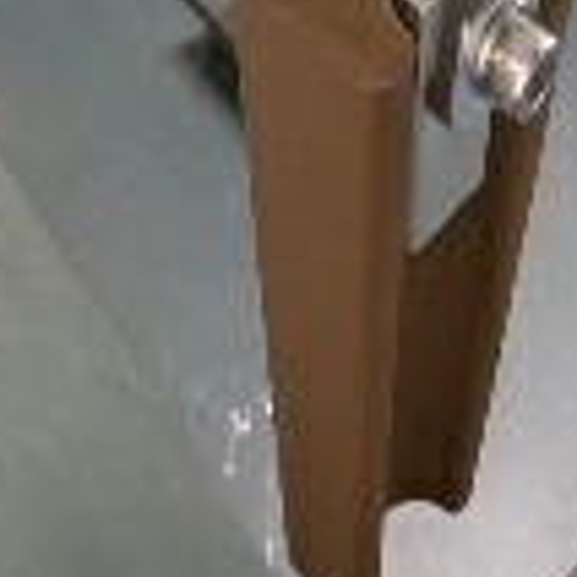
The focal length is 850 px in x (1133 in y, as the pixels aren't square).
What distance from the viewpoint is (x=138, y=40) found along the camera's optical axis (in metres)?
0.528

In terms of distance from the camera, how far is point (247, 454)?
0.378 m

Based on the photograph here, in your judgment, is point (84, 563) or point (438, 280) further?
point (84, 563)

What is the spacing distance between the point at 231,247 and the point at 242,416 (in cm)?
7.8

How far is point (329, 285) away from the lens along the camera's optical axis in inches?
5.21

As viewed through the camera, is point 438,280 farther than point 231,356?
No

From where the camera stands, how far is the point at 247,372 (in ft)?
1.312

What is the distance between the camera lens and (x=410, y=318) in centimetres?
17.3

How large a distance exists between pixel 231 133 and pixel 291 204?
35.9 centimetres

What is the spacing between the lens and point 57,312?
386 mm

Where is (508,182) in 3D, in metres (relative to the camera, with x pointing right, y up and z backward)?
(0.040, 0.015, -0.153)

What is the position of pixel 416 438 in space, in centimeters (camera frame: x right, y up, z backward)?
(3.1, -2.7, -20.4)

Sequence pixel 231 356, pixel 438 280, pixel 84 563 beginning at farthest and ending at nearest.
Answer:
pixel 231 356 → pixel 84 563 → pixel 438 280

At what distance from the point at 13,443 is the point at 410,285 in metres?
0.189

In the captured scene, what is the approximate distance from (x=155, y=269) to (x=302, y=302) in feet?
0.993

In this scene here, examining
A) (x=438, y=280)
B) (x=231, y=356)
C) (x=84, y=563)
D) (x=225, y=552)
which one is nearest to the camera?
(x=438, y=280)

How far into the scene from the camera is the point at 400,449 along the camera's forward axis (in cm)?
20.5

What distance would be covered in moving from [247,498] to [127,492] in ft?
0.210

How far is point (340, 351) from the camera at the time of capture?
14.0cm

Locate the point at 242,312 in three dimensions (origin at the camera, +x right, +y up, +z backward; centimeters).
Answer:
(-2.2, -0.9, -41.7)

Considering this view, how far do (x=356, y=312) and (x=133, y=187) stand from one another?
351 millimetres

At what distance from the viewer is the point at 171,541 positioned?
31.6 cm
